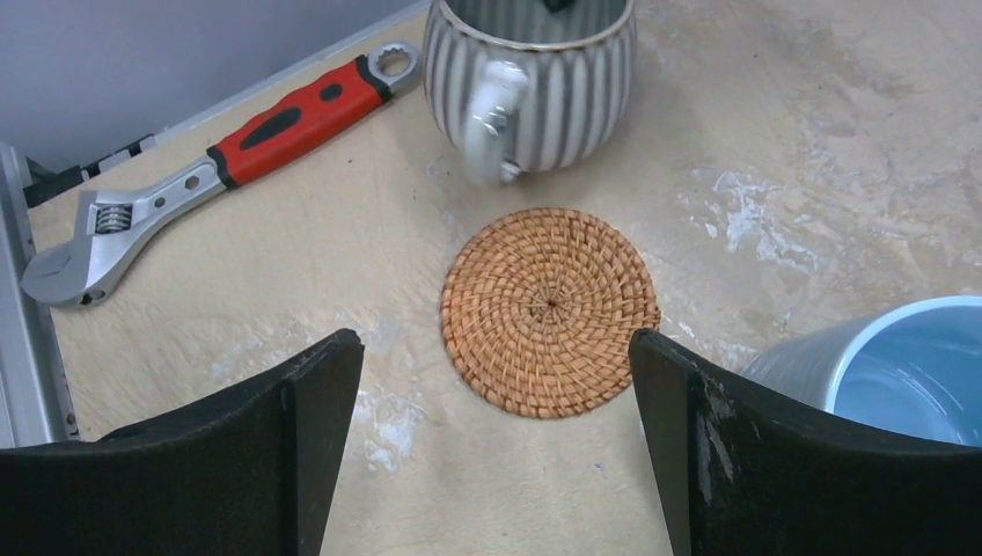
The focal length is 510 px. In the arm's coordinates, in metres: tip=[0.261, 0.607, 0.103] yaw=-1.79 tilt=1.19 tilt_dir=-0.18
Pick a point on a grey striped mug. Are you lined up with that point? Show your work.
Grey striped mug: pixel (529, 63)
Spot straight below the gripper: (517, 376)
Gap right in the picture: about 0.011 m
Gap up in the picture: about 0.117 m
Picture right, in the arm's axes = (cos(yaw), sin(yaw)) = (cos(-1.79), sin(-1.79)) = (-0.217, -0.976)
Picture up, in the arm's axes = (-sin(yaw), cos(yaw)) = (0.976, -0.217)
Move = gap right * picture right + gap up * picture up = 0.011 * (-0.217, -0.976) + 0.117 * (0.976, -0.217) = (0.112, -0.036) m
New position = tip + move = (0.261, 0.607) + (0.112, -0.036) = (0.373, 0.571) m
Length of the move = sqrt(0.112^2 + (-0.036)^2) = 0.118 m
Lined up (within 0.02 m)? 0.118 >= 0.02, so no
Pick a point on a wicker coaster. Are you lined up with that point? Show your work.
Wicker coaster: pixel (547, 306)
Spot straight below the gripper: (517, 376)
Gap right in the picture: about 0.015 m
Gap up in the picture: about 0.034 m
Picture right, in the arm's axes = (cos(yaw), sin(yaw)) = (cos(-1.79), sin(-1.79)) = (-0.217, -0.976)
Picture up, in the arm's axes = (-sin(yaw), cos(yaw)) = (0.976, -0.217)
Move = gap right * picture right + gap up * picture up = 0.015 * (-0.217, -0.976) + 0.034 * (0.976, -0.217) = (0.030, -0.022) m
New position = tip + move = (0.261, 0.607) + (0.030, -0.022) = (0.291, 0.585) m
Length of the move = sqrt(0.030^2 + (-0.022)^2) = 0.037 m
Lined up (within 0.02 m)? 0.037 >= 0.02, so no
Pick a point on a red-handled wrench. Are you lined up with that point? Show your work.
Red-handled wrench: pixel (73, 275)
Spot straight below the gripper: (517, 376)
Gap right in the picture: about -0.239 m
Gap up in the picture: about 0.054 m
Picture right, in the arm's axes = (cos(yaw), sin(yaw)) = (cos(-1.79), sin(-1.79)) = (-0.217, -0.976)
Picture up, in the arm's axes = (-sin(yaw), cos(yaw)) = (0.976, -0.217)
Move = gap right * picture right + gap up * picture up = -0.239 * (-0.217, -0.976) + 0.054 * (0.976, -0.217) = (0.105, 0.222) m
New position = tip + move = (0.261, 0.607) + (0.105, 0.222) = (0.366, 0.829) m
Length of the move = sqrt(0.105^2 + 0.222^2) = 0.246 m
Lined up (within 0.02 m)? 0.246 >= 0.02, so no
